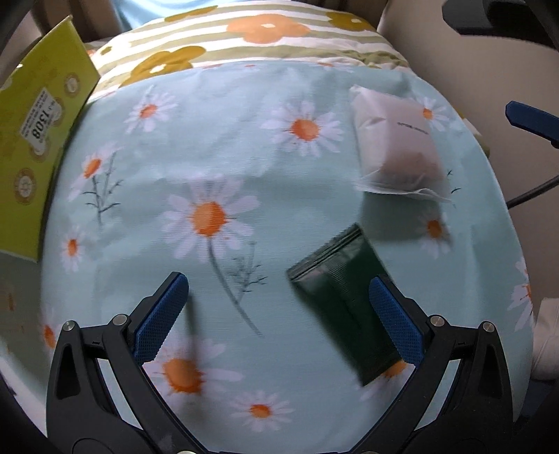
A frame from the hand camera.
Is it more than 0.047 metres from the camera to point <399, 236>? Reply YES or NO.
YES

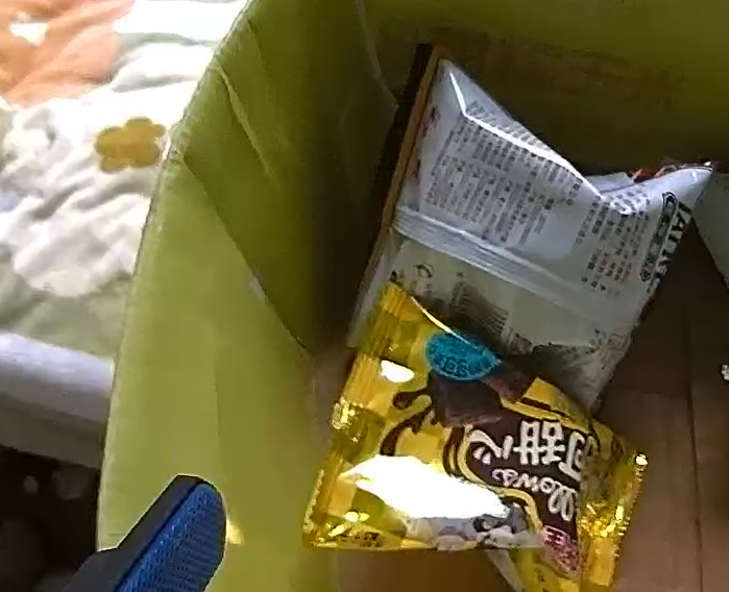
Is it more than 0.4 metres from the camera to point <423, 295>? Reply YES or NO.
NO

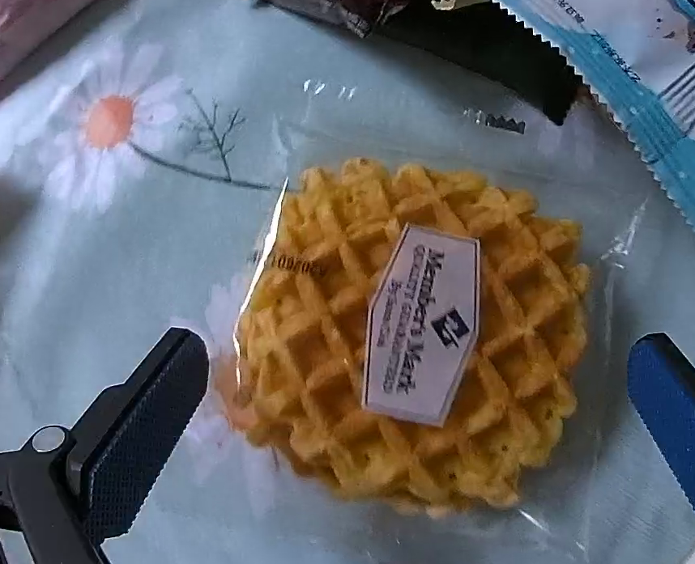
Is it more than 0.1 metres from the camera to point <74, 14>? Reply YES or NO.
YES

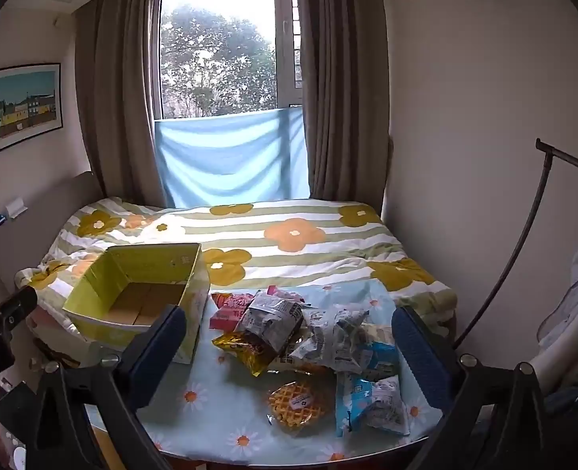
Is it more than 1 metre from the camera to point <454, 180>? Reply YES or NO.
NO

